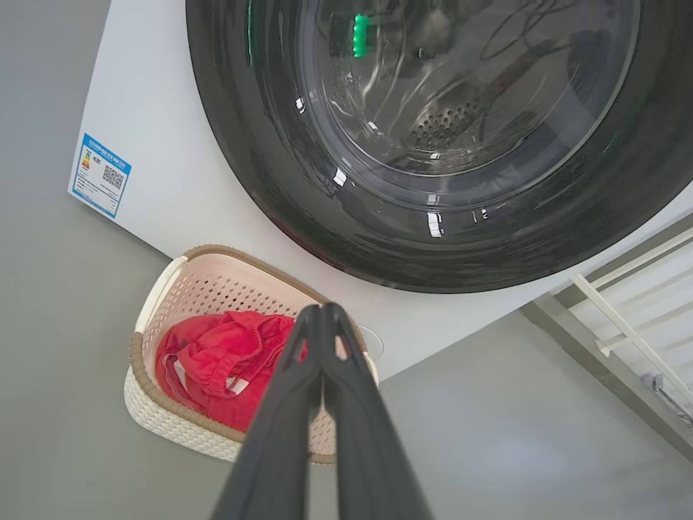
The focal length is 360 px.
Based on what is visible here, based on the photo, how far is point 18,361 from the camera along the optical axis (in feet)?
1.107

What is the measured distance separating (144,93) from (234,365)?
0.301 meters

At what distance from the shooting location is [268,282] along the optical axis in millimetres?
474

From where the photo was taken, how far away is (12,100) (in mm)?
484

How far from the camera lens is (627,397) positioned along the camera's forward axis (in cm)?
130.5

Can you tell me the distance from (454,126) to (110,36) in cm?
34.6

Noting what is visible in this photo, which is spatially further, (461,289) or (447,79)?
(461,289)

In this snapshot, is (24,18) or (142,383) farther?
(24,18)

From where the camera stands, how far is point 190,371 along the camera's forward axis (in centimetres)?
37.1

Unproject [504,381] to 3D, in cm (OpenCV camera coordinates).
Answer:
(41.4, 32.0, 93.9)

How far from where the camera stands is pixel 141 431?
1.231 feet

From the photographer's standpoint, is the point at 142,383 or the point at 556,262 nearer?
the point at 142,383

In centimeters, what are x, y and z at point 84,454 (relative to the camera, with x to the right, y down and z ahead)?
(-26.0, 19.4, 33.2)

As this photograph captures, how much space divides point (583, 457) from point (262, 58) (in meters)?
1.227

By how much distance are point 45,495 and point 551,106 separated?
1.908 feet

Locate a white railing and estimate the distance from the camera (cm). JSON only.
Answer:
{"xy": [686, 288], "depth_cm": 110.7}

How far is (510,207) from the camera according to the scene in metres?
0.364

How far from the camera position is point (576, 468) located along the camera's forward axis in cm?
92.1
